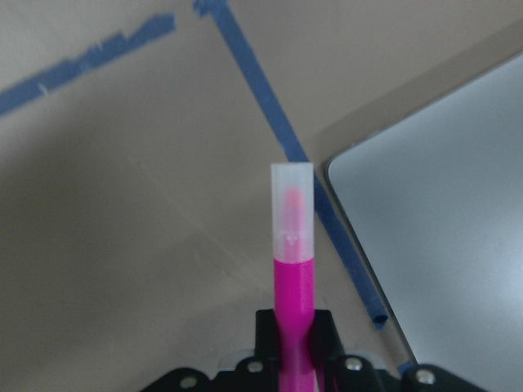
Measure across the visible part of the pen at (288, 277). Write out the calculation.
Real size ≈ 1.5 cm
Endpoints: (273, 277), (313, 277)
Apparent size = 313 − 273 = 40 px
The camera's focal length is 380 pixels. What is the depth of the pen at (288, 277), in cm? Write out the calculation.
Distance from the camera = focal length × real size / apparent size = 380 × 1.5 / 40 = 14.2 cm
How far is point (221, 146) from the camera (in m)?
0.19
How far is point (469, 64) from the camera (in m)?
0.20
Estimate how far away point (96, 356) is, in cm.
20.0
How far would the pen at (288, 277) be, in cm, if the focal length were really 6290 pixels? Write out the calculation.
Distance from the camera = focal length × real size / apparent size = 6290 × 1.5 / 40 = 235.9 cm
